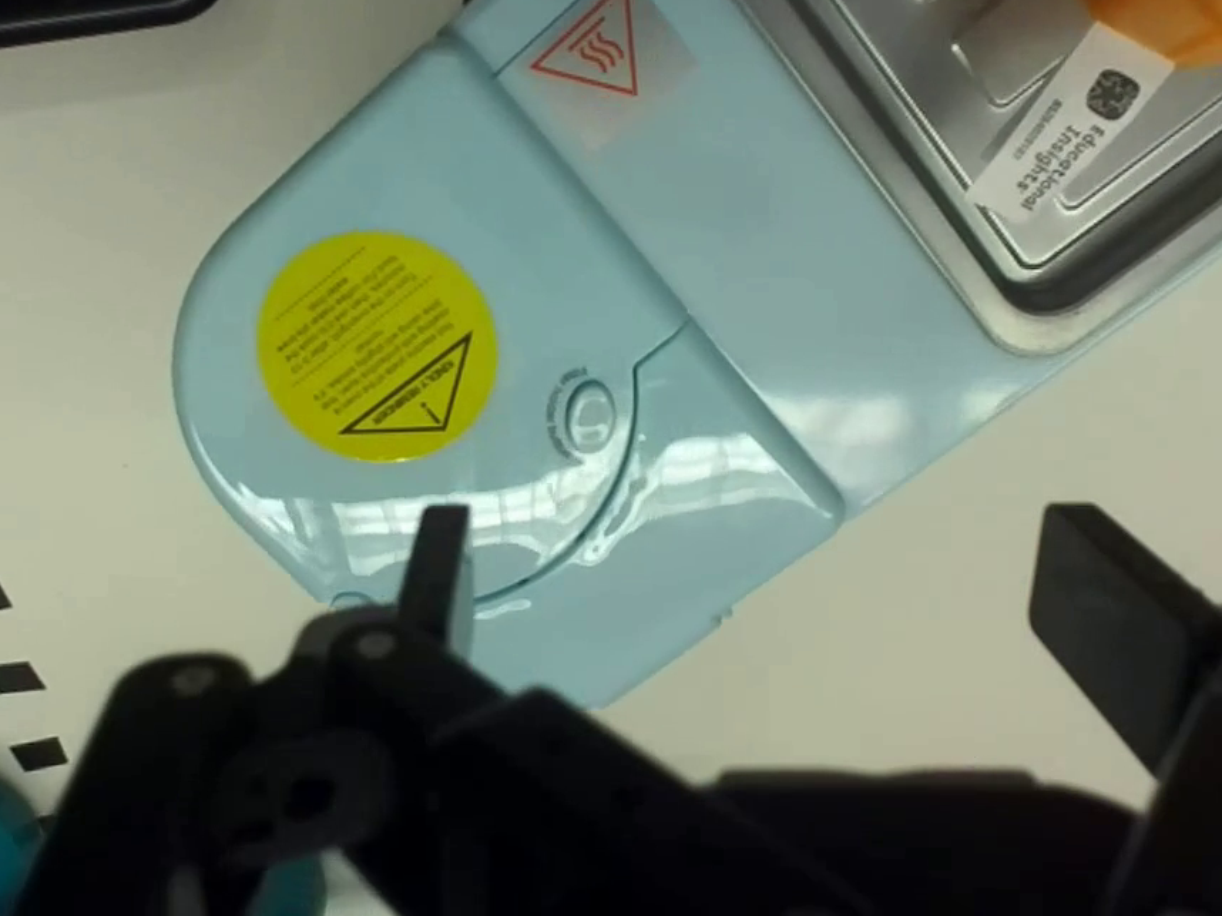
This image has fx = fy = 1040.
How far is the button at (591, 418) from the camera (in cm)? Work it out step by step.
True span: about 2.0 cm
Opposite edges: (591, 382), (591, 452)
Span in the image = 452 - 382 = 70 px
Distance from the camera = focal length * true span / span in the image = 1040 * 2.0 / 70 = 29.7 cm
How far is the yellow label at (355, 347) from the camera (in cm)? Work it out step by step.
True span: about 6.5 cm
Opposite edges: (258, 347), (496, 347)
Span in the image = 496 - 258 = 238 px
Distance from the camera = focal length * true span / span in the image = 1040 * 6.5 / 238 = 28.4 cm
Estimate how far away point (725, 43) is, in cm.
26.3
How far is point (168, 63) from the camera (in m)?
0.447
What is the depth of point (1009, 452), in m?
0.476
